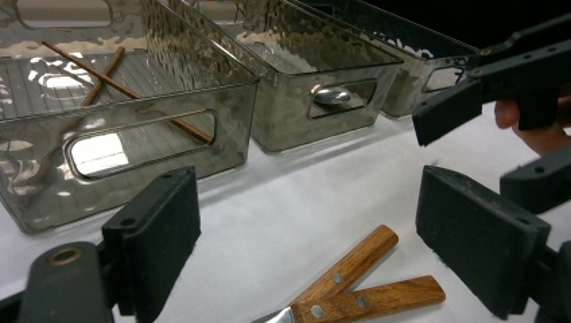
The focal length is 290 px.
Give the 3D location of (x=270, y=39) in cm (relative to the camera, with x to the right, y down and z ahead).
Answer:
(-2.5, -19.7, 47.0)

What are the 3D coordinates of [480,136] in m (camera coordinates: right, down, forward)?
(0.244, -0.032, 0.364)

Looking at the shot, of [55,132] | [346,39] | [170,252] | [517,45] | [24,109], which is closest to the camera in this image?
[170,252]

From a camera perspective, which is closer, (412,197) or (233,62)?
(233,62)

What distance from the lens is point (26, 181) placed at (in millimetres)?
143

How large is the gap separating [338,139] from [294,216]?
0.392 feet

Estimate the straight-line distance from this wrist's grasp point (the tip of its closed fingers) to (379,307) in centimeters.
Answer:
9.0

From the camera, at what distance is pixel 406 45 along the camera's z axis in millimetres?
469

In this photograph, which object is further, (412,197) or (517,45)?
(412,197)

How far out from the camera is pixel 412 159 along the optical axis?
298 millimetres

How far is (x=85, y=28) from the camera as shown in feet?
1.091

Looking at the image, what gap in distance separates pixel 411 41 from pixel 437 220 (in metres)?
0.459

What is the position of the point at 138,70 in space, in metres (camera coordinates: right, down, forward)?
(-0.169, -0.105, 0.333)

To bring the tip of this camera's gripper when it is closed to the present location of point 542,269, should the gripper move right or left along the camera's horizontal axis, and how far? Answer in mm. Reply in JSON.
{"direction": "right", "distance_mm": 42}

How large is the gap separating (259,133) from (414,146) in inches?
6.86

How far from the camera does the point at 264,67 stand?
0.225 m

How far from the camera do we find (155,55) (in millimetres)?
357

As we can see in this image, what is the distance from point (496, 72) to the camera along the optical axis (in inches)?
6.09

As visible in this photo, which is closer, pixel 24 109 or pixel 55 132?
pixel 55 132

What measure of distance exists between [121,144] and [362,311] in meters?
0.211

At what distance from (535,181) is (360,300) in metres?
0.096

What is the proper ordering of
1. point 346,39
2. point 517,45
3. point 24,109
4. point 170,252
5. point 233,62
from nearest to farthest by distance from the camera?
point 170,252, point 517,45, point 233,62, point 24,109, point 346,39

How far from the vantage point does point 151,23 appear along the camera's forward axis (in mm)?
336

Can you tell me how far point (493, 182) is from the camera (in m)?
0.291

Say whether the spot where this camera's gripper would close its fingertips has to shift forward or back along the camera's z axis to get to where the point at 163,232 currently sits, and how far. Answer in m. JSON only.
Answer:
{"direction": "back", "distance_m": 0.041}

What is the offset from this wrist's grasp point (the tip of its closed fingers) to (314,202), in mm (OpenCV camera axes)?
(13, 24, 113)

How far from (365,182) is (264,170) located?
89mm
